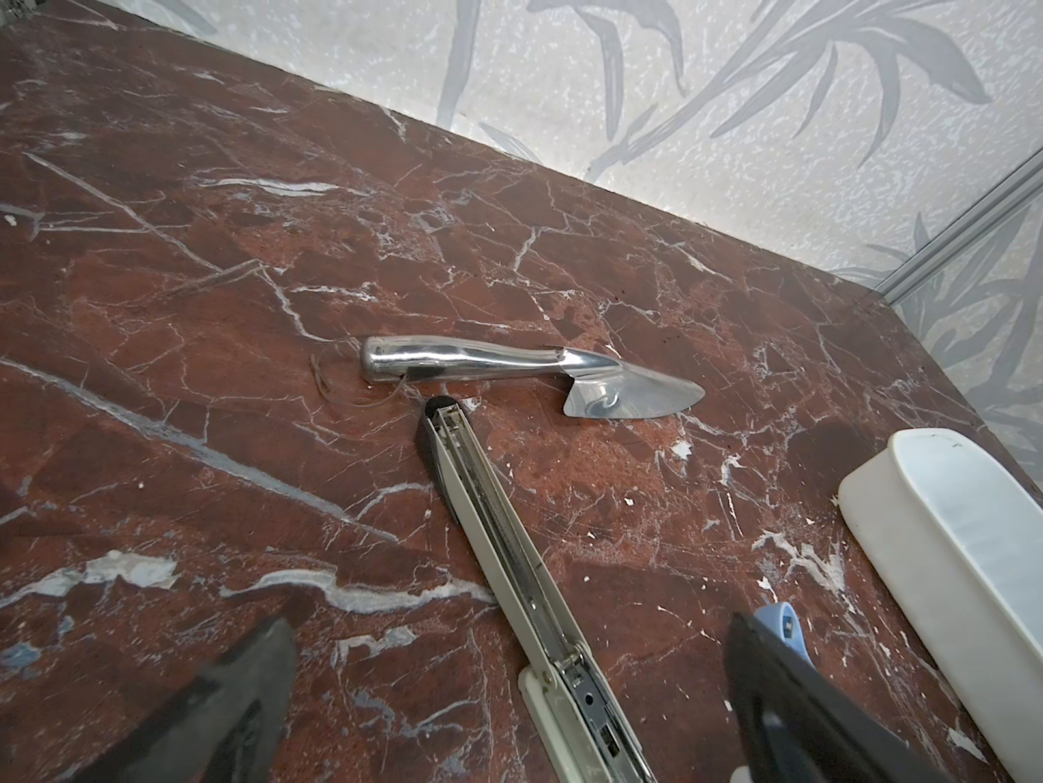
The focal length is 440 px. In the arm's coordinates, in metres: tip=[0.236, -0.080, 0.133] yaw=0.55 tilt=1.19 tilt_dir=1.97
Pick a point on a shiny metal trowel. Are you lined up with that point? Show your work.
Shiny metal trowel: at (528, 370)
Going straight down, the gripper lands at: (391, 714)
Error right in the picture ~ 0.060 m
Error up in the picture ~ 0.180 m
Picture right, in the arm's axes = (cos(yaw), sin(yaw)) = (cos(0.55), sin(0.55)) = (0.853, 0.523)
Picture up, in the arm's axes = (-sin(yaw), cos(yaw)) = (-0.523, 0.853)
Move = error right * picture right + error up * picture up = 0.060 * (0.853, 0.523) + 0.180 * (-0.523, 0.853) = (-0.043, 0.185) m
New position = tip + move = (0.236, -0.080) + (-0.043, 0.185) = (0.193, 0.105) m
Length of the move = sqrt((-0.043)**2 + 0.185**2) = 0.190 m
Lined up (within 0.02 m)? 0.190 >= 0.02, so no
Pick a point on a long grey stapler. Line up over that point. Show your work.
Long grey stapler: at (514, 536)
Going straight down, the gripper lands at: (391, 714)
Error right in the picture ~ 0.047 m
Error up in the picture ~ 0.070 m
Picture right, in the arm's axes = (cos(yaw), sin(yaw)) = (cos(0.55), sin(0.55)) = (0.853, 0.523)
Picture up, in the arm's axes = (-sin(yaw), cos(yaw)) = (-0.523, 0.853)
Move = error right * picture right + error up * picture up = 0.047 * (0.853, 0.523) + 0.070 * (-0.523, 0.853) = (0.003, 0.084) m
New position = tip + move = (0.236, -0.080) + (0.003, 0.084) = (0.239, 0.004) m
Length of the move = sqrt(0.003**2 + 0.084**2) = 0.084 m
Already lined up (within 0.02 m)? 0.084 >= 0.02, so no
